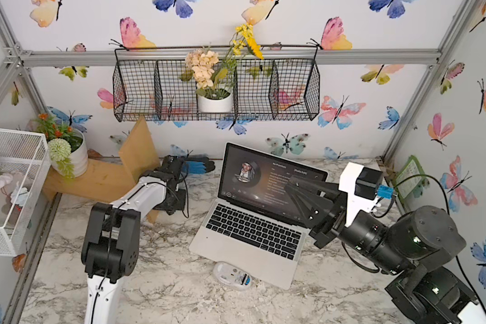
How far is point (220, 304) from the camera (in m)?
0.899
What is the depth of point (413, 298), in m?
0.462
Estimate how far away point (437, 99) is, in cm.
103.8
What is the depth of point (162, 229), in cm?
105.0
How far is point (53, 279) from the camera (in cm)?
94.8
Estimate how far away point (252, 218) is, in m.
1.065
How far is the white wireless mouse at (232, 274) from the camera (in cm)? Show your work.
Actual size ≈ 10.8 cm
Endpoints: (213, 267), (251, 282)
Apparent size = √((251 − 213)² + (282 − 267)²) = 41 px
Focal length ≈ 340 px
Distance from the camera = focal length × actual size / apparent size = 340 × 10.8 / 41 = 89.6 cm
